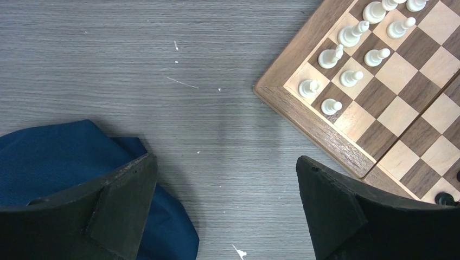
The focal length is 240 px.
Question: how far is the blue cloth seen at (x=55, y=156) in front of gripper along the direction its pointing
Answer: Looks like 3.4cm.

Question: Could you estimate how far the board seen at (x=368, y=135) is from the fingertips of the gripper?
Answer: 16.2cm from the fingertips.

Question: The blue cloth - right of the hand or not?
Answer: no

